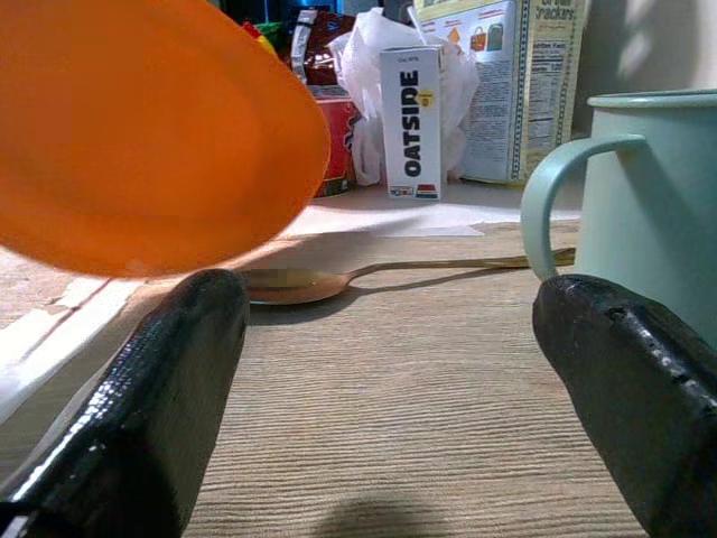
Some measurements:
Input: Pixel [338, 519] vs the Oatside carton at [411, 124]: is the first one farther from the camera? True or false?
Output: False
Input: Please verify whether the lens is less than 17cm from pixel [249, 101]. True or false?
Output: False
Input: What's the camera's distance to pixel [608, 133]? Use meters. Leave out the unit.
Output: 0.145
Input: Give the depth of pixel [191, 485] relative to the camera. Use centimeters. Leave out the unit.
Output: 7.0
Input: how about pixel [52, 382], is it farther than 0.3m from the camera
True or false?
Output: False
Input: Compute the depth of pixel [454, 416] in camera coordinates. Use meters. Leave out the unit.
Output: 0.124
